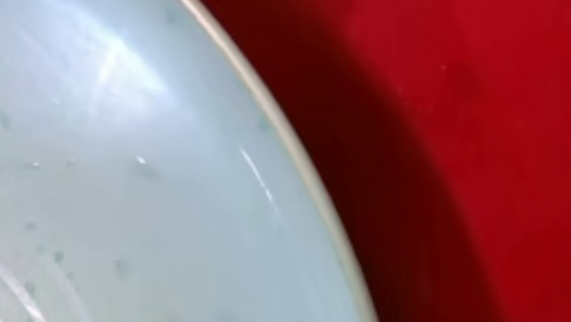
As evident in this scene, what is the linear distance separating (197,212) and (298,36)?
28 millimetres

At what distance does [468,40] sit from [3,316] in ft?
0.268

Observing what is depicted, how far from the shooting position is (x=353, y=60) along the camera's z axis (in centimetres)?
9.7

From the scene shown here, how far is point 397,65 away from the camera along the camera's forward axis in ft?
0.313

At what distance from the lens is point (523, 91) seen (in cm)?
9.0

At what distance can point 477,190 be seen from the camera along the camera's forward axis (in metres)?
0.094

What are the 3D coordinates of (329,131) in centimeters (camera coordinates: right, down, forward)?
(0.6, -0.4, 10.0)

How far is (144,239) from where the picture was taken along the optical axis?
10.7cm

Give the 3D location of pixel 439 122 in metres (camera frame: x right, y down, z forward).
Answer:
(0.021, -0.005, 0.094)

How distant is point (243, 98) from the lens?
98mm

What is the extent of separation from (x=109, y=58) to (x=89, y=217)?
23 mm

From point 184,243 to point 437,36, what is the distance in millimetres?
46

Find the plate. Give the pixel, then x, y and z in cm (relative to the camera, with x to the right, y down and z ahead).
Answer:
[29, 219], at (-3.7, 0.9, 11.2)

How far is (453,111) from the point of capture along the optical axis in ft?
0.308

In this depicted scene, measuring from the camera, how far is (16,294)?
11.6 cm
